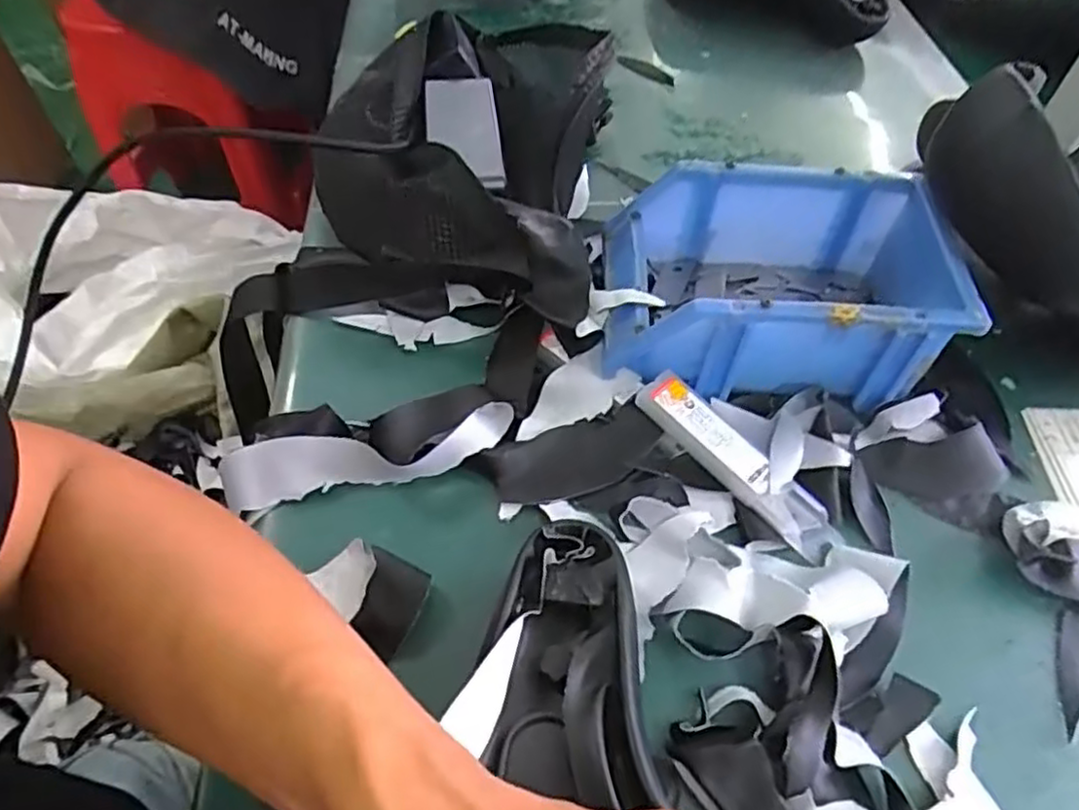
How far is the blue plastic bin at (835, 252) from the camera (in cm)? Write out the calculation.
Edges: (604, 281), (987, 308)
Physical span ≈ 21.5 cm
Span in pixels = sqrt((987 - 604)^2 + (308 - 281)^2) = 384 px
Focal length ≈ 710 px
Distance = focal length * physical span / span in pixels = 710 * 21.5 / 384 = 39.8 cm
